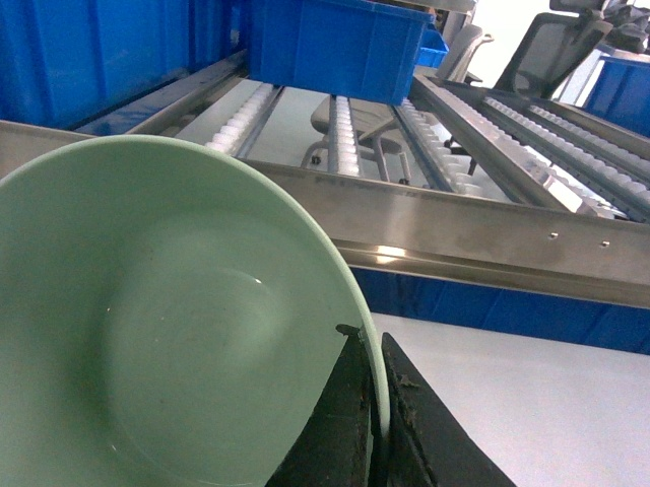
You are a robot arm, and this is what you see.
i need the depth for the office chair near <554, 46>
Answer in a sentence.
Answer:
The office chair near <554, 46> lies at roughly 177.3 cm from the camera.
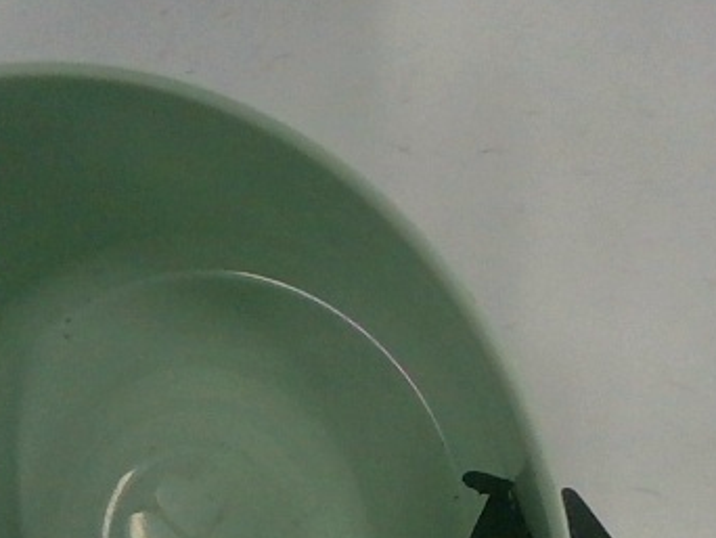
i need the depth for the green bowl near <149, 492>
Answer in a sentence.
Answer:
The green bowl near <149, 492> lies at roughly 12.9 cm from the camera.
